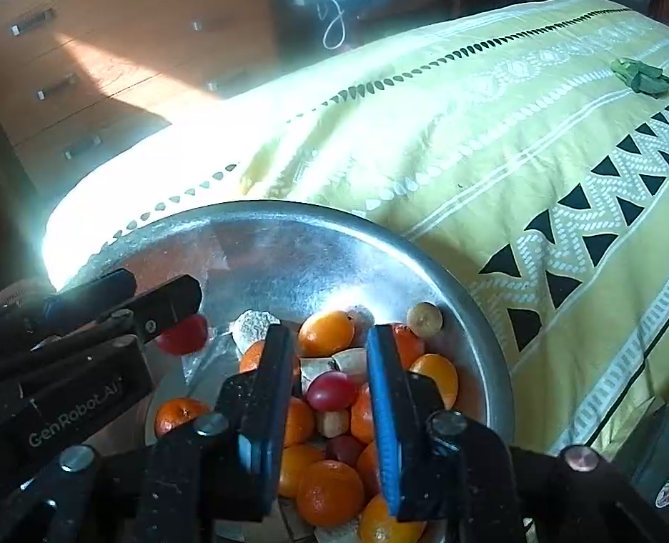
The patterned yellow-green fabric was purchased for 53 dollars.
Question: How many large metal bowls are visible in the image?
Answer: There is one large metal bowl visible.

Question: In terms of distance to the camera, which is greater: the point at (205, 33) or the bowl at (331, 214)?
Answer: the point at (205, 33)

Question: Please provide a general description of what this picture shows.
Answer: The picture shows a black robotic gripper positioned over a shiny metal bowl containing orange, red and tan rounded items along with some pale pieces, beside a patterned yellow-green fabric and a brown wooden surface with handles.

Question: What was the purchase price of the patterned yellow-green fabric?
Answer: The purchase price of the fabric was 53 dollars.

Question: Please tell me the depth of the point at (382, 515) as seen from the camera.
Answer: 19.4 centimeters

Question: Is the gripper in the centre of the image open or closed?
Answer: The gripper is open.

